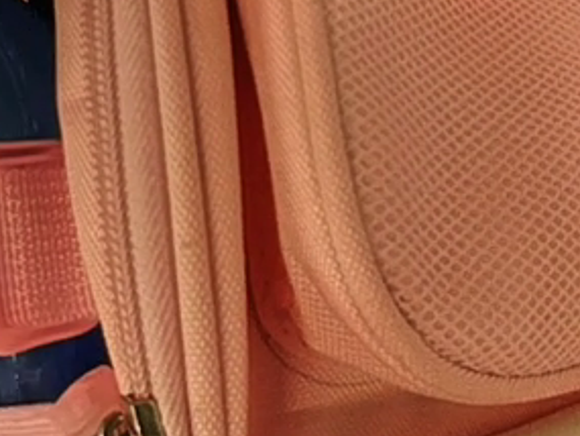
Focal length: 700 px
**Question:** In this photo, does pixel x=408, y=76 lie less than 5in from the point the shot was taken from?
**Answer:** Yes

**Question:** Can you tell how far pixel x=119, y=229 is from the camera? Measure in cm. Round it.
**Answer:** 9cm

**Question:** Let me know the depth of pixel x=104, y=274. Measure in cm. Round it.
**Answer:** 9cm

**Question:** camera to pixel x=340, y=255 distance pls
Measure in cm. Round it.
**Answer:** 10cm

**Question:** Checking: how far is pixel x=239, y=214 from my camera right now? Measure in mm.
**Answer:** 94mm

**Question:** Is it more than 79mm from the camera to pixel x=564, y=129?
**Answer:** Yes

